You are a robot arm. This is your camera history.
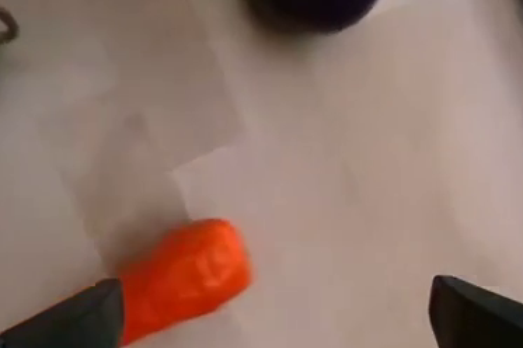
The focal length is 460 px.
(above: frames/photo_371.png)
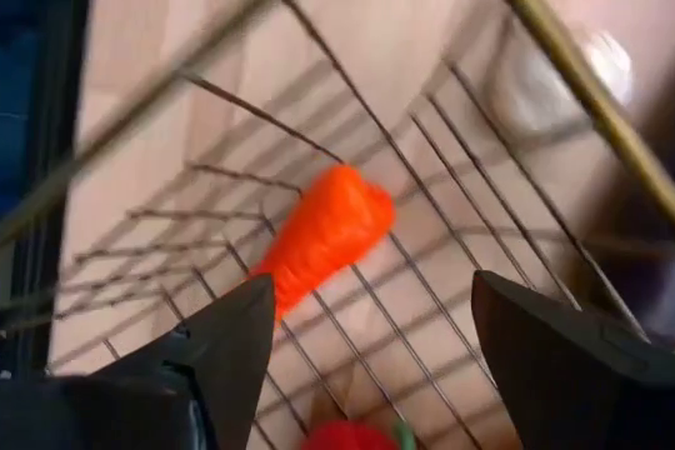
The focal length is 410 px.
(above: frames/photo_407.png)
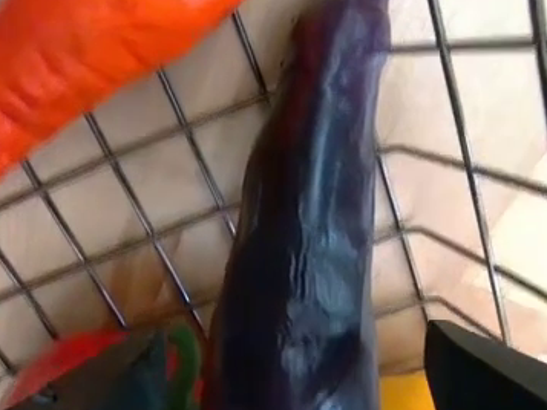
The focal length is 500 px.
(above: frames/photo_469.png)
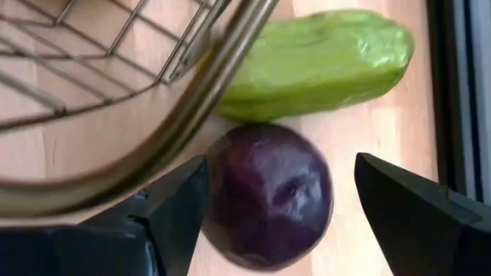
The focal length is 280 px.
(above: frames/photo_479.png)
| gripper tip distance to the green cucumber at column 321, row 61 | 5.4 cm |
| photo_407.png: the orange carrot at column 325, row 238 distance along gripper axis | 6.0 cm |
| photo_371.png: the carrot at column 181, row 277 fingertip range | 9.5 cm |
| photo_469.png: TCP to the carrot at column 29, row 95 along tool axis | 2.4 cm |
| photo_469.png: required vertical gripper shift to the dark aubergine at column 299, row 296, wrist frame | Up: 1.1 cm |
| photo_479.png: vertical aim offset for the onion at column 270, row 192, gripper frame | Down: 1.2 cm |
